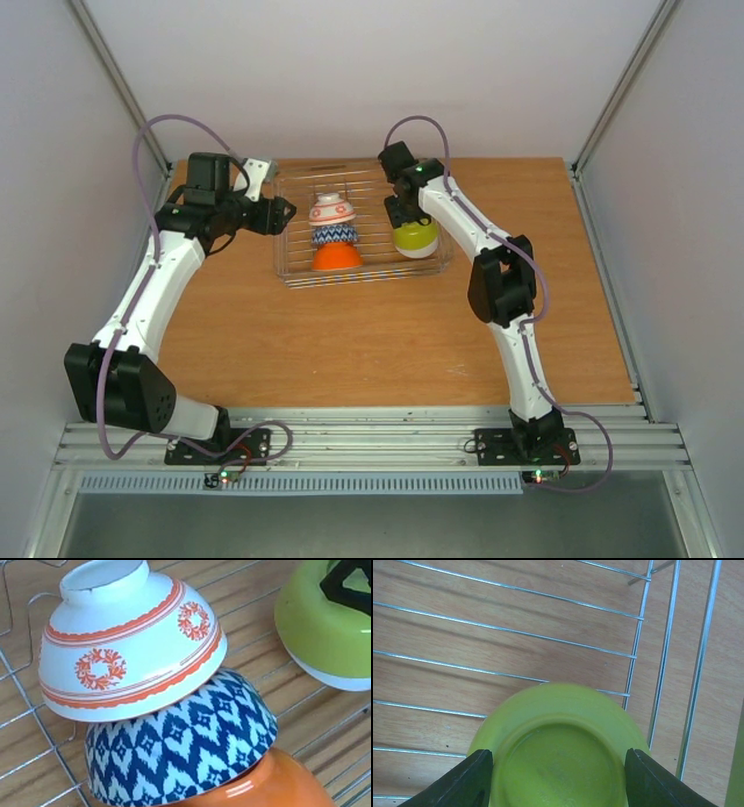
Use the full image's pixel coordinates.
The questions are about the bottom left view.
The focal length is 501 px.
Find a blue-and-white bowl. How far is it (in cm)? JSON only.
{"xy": [185, 742], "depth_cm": 24.4}
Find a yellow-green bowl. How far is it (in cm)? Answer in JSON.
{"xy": [344, 634], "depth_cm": 33.6}
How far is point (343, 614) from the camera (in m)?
0.34
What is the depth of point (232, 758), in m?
0.24
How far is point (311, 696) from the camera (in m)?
0.42
